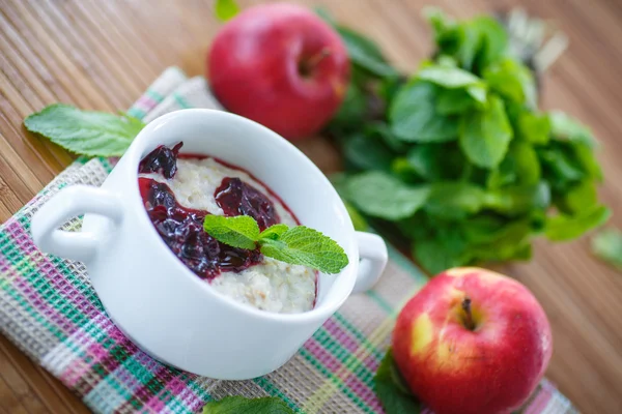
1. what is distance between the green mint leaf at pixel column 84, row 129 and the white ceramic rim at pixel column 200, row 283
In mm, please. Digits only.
128
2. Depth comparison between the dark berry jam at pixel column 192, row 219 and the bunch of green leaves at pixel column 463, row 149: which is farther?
bunch of green leaves
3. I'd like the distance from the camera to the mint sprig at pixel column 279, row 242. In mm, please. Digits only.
426
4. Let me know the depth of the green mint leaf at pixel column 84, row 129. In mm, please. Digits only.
474
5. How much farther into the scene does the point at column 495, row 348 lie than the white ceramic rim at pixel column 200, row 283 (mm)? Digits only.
88
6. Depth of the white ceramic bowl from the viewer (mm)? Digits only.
390
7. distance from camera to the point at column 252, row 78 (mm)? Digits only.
584
